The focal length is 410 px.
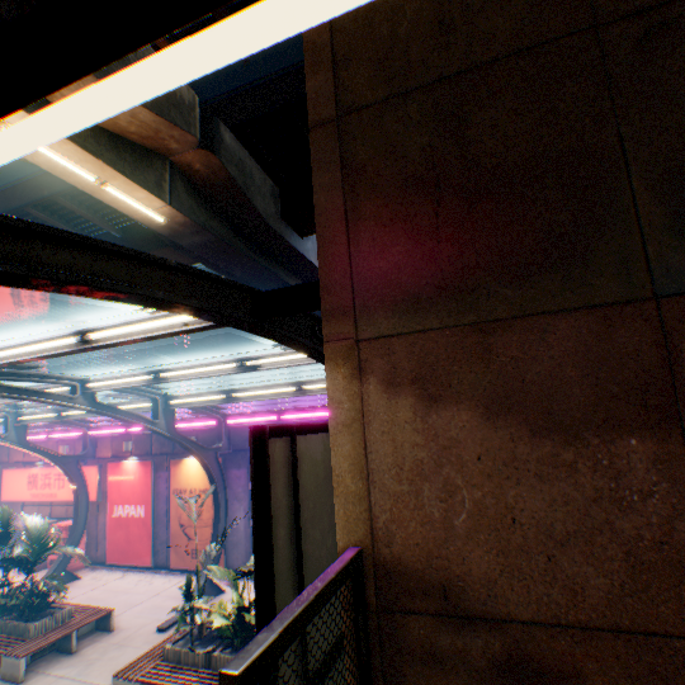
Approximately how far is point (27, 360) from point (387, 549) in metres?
5.97

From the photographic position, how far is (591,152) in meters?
2.20

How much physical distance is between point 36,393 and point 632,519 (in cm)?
1094

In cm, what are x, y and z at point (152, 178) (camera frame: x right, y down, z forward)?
(-552, -475, 1175)

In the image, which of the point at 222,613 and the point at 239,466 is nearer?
the point at 222,613

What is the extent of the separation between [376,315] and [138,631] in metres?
13.8

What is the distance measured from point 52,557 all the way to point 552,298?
22.6 meters

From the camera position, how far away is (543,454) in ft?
6.66

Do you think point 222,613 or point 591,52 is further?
point 222,613

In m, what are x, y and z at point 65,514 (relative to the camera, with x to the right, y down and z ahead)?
(-13.24, 8.21, 18.61)

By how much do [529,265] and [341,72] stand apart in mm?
1833

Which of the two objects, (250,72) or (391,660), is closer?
(391,660)

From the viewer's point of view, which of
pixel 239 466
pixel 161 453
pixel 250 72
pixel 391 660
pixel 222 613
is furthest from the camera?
pixel 161 453

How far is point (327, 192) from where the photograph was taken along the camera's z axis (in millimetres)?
2695

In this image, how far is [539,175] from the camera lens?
2265mm

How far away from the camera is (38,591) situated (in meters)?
10.8

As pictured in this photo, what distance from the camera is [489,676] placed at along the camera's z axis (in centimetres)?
194

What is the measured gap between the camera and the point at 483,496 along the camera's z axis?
2.08 meters

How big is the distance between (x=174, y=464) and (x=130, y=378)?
8712 millimetres

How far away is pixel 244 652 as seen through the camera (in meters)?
1.19

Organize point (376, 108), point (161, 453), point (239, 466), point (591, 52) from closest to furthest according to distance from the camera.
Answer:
1. point (591, 52)
2. point (376, 108)
3. point (239, 466)
4. point (161, 453)

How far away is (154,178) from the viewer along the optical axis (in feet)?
38.7

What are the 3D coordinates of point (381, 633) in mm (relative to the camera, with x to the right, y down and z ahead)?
(204, 1565, 2134)
